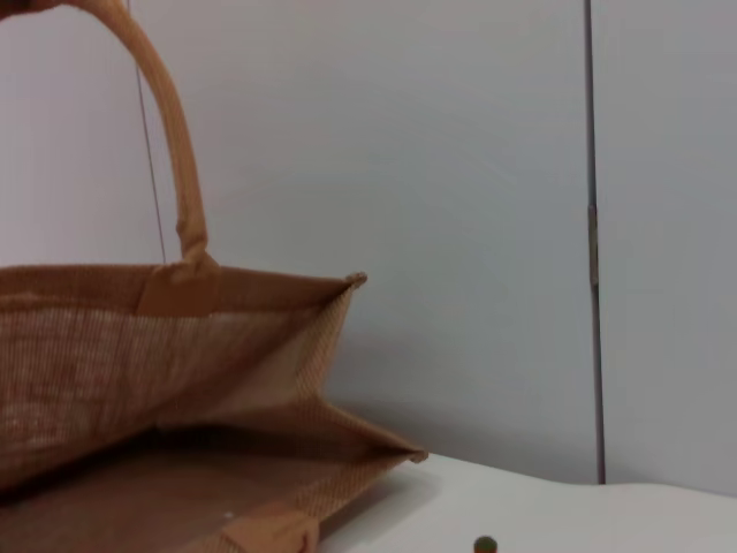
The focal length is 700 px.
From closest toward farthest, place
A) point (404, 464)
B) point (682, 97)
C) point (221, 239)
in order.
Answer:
1. point (682, 97)
2. point (404, 464)
3. point (221, 239)

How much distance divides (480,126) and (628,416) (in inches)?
7.70

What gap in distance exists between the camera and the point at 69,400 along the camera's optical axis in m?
0.385

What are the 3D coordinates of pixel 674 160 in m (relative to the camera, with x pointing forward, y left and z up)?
(0.373, -0.158, 0.062)

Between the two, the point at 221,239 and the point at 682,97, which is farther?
the point at 221,239

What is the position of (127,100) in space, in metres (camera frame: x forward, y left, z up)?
(0.645, 0.228, 0.163)

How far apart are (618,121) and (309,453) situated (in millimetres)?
270

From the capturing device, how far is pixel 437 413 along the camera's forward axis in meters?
0.494

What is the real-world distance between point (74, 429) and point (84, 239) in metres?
0.371

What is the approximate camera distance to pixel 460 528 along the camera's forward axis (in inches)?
14.92

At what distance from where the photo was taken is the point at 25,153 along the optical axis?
76.0cm

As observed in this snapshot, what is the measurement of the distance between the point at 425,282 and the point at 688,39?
0.212m

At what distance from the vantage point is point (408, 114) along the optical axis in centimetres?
45.6

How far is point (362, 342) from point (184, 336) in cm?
16.2

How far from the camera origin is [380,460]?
0.422 meters

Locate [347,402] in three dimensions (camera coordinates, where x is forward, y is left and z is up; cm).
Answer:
(54.0, 2.3, -9.7)

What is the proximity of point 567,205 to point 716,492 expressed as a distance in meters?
0.186

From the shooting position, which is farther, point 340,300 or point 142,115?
point 142,115

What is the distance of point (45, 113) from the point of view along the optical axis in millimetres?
725

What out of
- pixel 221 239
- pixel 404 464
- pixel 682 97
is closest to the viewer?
pixel 682 97

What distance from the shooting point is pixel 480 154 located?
0.432 metres

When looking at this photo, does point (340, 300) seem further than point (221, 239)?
No

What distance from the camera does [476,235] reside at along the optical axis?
1.461ft
